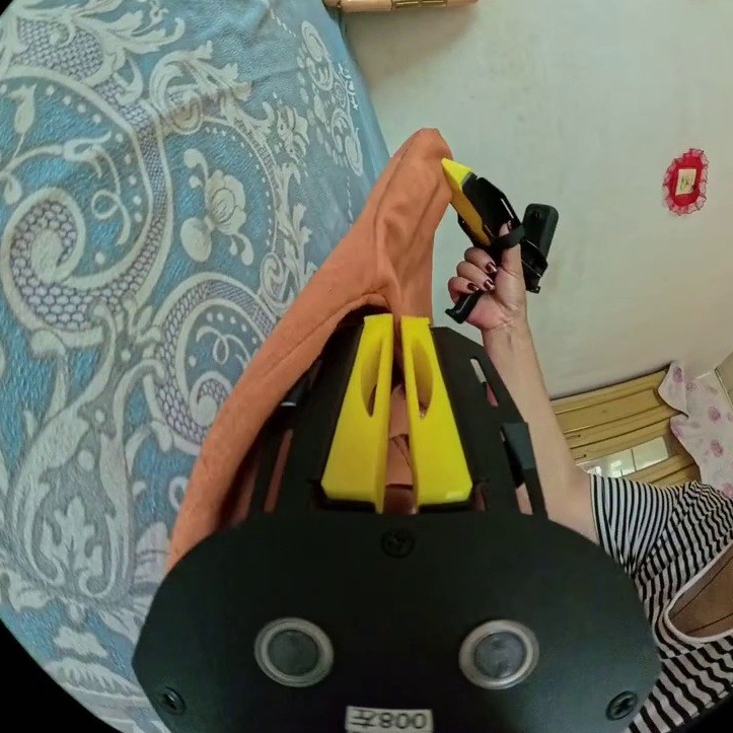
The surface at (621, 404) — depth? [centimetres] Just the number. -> 189.7
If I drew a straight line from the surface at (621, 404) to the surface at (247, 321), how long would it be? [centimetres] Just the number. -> 293.1
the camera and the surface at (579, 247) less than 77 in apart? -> Yes.
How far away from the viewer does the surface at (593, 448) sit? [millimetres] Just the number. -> 1849
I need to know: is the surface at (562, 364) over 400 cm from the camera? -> No.
